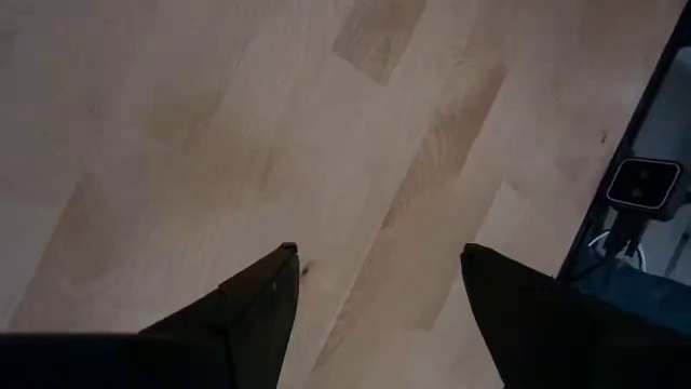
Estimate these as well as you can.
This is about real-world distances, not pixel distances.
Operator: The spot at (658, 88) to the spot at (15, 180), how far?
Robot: 50.3 centimetres.
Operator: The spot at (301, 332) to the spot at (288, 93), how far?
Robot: 15.8 centimetres.
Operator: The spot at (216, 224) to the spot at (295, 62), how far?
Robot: 10.6 centimetres.
